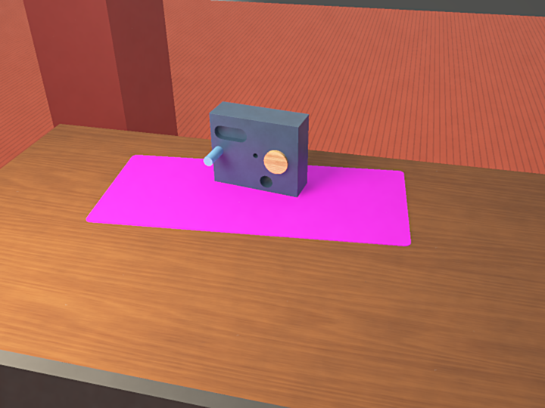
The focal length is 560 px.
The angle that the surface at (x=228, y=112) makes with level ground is 1°.
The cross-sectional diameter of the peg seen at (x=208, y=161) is 2.0 cm.
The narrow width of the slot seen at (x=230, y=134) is 3.1 cm.
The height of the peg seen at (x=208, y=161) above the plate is 5.2 cm.
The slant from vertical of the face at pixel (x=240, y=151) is 0°.
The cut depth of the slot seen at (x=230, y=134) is 1.5 cm.
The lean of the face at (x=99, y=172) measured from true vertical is 90°.
